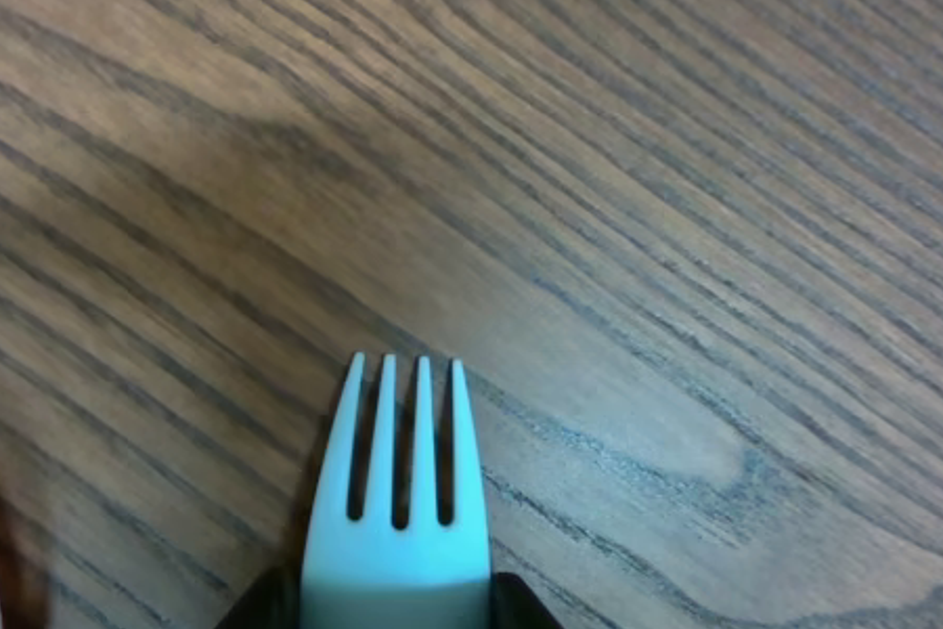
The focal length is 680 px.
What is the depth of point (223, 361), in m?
0.100
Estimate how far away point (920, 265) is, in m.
0.107
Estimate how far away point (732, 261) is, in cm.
10.6
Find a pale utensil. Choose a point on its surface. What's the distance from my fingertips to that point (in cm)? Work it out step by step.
Where the fingertips would meet: pixel (391, 600), depth: about 9.5 cm
Pale utensil: pixel (392, 598), depth: about 9.0 cm
Forward = object depth - fingertip depth = 9.0 - 9.5 = -0.5 cm
Right of the fingertips: about 0.0 cm
Down from the fingertips: about -0.2 cm
Total distance = sqrt(forward^2 + right^2 + down^2) = sqrt((-0.5)^2 + 0.0^2 + (-0.2)^2) = 0.5 cm
